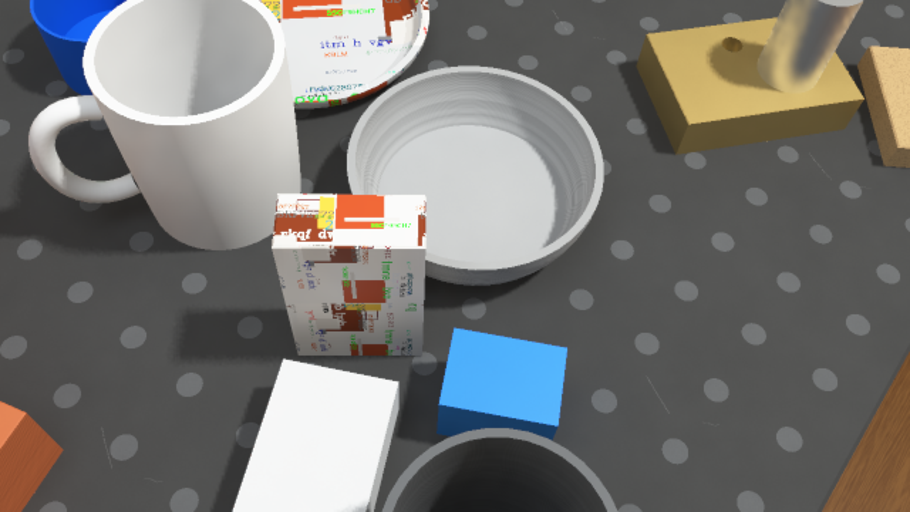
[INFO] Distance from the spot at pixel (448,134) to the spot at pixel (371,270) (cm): 14.3
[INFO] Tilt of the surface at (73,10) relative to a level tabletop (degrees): 89
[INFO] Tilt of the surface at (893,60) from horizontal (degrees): 0
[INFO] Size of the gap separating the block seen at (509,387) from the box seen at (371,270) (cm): 1.3
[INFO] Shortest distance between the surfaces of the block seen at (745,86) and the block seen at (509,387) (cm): 14.6
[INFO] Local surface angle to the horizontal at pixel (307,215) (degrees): 0
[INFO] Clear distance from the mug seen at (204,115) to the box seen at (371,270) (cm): 4.0
